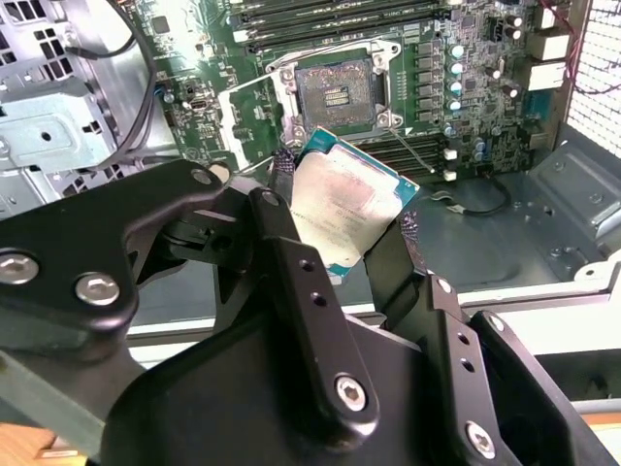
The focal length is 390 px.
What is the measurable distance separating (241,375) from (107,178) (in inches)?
12.87

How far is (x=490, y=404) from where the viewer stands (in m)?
0.077

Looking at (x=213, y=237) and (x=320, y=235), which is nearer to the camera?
(x=213, y=237)

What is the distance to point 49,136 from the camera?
246 mm

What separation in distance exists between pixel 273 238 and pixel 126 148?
223mm

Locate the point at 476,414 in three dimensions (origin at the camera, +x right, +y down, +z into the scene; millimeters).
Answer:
(32, 35, 72)

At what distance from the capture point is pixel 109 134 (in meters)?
0.255

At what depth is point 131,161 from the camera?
35.8 cm

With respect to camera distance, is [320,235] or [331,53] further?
[331,53]

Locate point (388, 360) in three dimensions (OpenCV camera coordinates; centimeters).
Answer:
(1.7, 2.8, 8.2)

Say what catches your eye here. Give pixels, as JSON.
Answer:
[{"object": "thin wire lever", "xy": [413, 152]}]

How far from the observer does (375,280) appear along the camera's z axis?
14.6cm

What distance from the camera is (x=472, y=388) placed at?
78 mm

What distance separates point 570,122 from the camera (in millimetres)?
273

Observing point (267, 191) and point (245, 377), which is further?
point (267, 191)

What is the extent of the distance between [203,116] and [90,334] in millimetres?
290

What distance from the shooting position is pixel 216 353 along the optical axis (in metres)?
0.065
